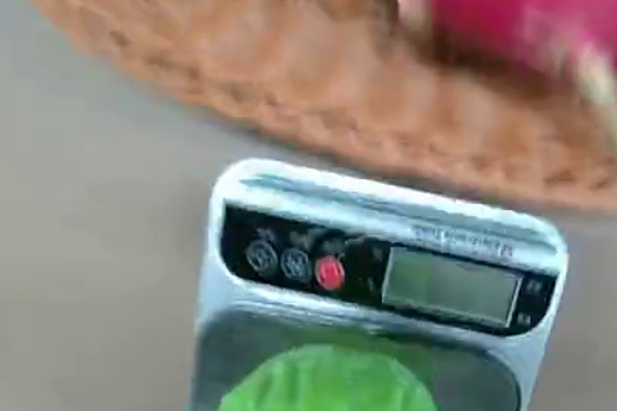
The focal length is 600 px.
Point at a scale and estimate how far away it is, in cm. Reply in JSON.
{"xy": [320, 258], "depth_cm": 24.8}
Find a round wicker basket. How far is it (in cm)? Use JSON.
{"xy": [252, 11], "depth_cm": 22.7}
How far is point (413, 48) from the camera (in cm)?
22.4
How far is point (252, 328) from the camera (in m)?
0.253
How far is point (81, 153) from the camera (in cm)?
26.2
